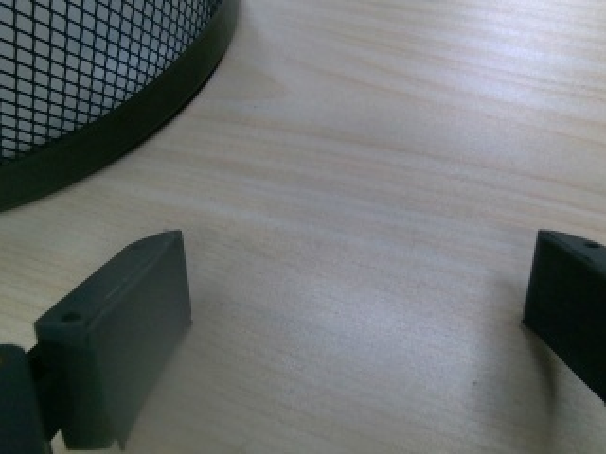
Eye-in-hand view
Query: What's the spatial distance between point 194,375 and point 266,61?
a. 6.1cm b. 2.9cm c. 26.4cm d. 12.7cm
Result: d
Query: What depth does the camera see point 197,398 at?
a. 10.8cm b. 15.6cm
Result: a
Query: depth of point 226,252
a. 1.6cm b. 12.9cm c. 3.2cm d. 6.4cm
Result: b
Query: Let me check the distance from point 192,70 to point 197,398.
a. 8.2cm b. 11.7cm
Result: b
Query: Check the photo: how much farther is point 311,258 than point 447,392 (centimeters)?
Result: 2.2cm.
